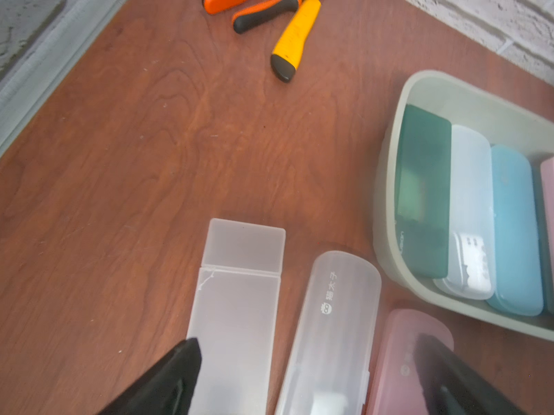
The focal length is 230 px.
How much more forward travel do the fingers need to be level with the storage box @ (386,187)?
About 14.8 cm
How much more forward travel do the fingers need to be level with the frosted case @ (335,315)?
About 9.8 cm
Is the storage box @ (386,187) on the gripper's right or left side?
Right
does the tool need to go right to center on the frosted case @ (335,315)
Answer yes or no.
Yes
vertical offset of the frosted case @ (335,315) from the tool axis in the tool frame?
9.9 cm down
